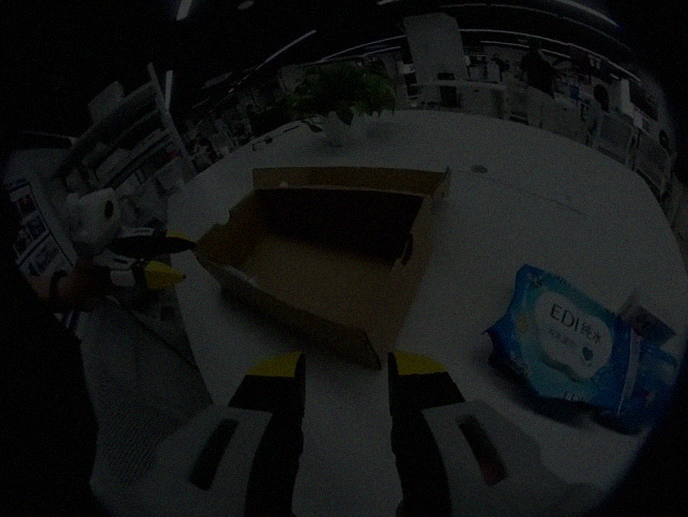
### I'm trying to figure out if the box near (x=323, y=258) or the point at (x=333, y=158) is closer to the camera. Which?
The box near (x=323, y=258), I think.

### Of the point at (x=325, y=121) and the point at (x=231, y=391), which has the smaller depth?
The nearer one is the point at (x=231, y=391).

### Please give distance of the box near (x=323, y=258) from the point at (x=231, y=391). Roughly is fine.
About 217 mm, straight-line.

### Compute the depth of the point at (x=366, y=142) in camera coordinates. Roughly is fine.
Maybe 656 mm.

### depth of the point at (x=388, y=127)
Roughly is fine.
It's 744 mm away.

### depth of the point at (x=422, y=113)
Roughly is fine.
Maybe 832 mm.

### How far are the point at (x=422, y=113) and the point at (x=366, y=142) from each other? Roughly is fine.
~431 mm

